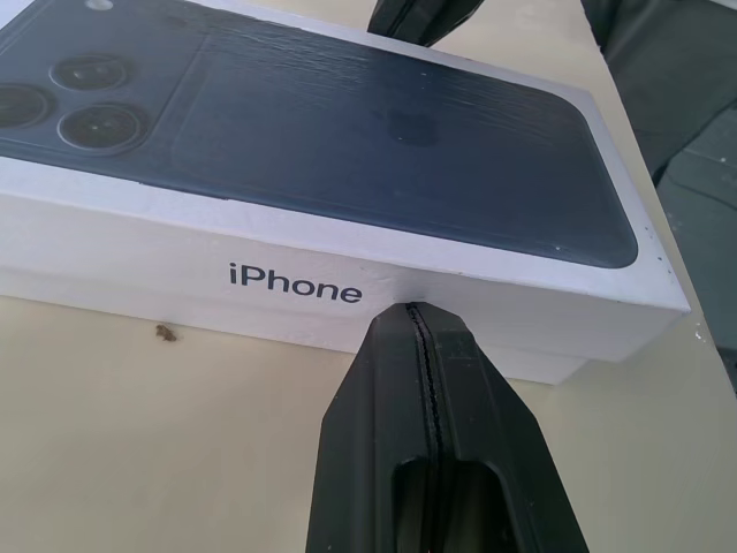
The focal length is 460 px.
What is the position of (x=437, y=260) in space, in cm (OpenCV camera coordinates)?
(1.3, -0.3, 9.0)

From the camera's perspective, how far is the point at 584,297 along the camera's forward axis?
9.5 centimetres

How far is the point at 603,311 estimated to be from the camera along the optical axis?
0.098 m

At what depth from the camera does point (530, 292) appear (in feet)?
0.306

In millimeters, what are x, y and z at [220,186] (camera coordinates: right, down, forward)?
(-30, -19, 91)

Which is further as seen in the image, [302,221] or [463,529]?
[302,221]

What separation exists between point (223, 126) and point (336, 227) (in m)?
0.038

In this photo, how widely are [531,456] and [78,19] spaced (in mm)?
147

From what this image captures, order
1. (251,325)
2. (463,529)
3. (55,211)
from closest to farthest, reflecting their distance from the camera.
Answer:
(463,529) → (55,211) → (251,325)

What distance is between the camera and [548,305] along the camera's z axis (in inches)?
3.83

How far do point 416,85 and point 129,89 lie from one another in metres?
0.076

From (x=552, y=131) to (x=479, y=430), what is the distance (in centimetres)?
10.6

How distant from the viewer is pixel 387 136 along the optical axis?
4.45 inches

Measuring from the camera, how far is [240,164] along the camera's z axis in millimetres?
95

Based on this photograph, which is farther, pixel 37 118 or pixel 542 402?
pixel 542 402

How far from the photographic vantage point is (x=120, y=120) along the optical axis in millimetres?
97

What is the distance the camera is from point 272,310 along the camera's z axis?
107 mm

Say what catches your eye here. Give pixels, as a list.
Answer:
- white box (507, 361)
